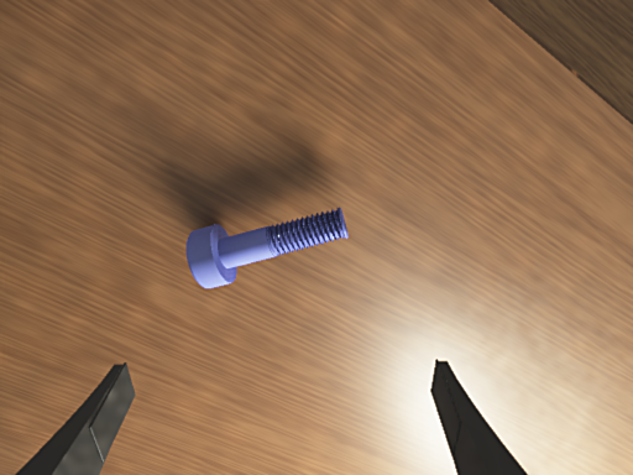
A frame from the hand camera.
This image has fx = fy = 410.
Input: How much greater is the camera distance to the spot at pixel (288,447) than to the bolt at (255,245)?
Output: Around 13.6 cm
Input: Distance between the spot at pixel (263,51) and the bolt at (255,245) please
Output: Around 10.8 cm
Input: Which of these is closer to the viewer: the spot at pixel (256,125) or the spot at pixel (228,350)?
Output: The spot at pixel (256,125)
Input: How far from the spot at pixel (582,102) is the spot at pixel (256,125)?
Output: Around 18.6 cm
Input: What's the camera depth reading for the spot at pixel (263,51)?
Output: Around 22.0 cm
Input: Can you tell how far the spot at pixel (582,102) is from the camera?
Output: Around 23.1 cm
